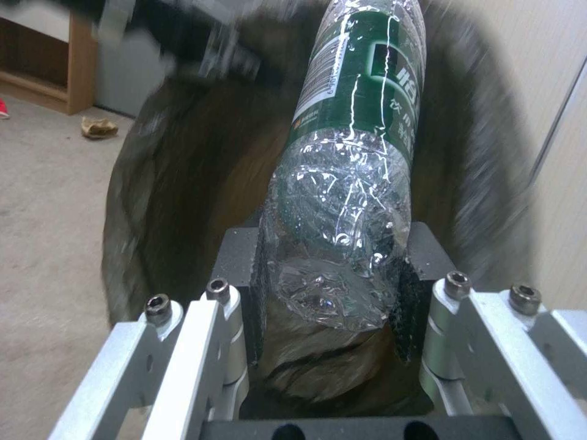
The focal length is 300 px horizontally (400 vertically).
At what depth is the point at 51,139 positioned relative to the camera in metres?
1.062

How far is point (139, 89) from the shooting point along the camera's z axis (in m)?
1.656

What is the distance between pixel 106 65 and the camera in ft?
5.221

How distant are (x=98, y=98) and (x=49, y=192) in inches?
39.49

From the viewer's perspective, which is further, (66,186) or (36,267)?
(66,186)

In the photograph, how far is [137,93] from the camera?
65.25 inches

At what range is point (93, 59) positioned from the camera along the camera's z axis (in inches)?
60.37

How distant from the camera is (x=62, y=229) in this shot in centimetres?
69.2

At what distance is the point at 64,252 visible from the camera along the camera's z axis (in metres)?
0.642

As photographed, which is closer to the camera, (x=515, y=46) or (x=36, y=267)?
(x=36, y=267)

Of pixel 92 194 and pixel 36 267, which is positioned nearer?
pixel 36 267

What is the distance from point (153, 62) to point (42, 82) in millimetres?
503

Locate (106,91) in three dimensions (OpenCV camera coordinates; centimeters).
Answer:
(-101.3, -53.2, 159.7)

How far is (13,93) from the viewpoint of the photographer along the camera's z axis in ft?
4.341

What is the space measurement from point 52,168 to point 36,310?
1.711ft

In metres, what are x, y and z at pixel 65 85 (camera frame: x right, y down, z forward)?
(-1.125, -0.504, 1.451)

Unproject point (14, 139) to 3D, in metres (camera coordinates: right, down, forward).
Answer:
(-0.910, -0.203, 0.965)

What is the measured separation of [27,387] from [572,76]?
4.340 feet

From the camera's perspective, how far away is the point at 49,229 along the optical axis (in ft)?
2.225

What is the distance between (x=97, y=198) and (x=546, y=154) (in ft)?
4.253

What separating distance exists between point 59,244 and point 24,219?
10.6cm
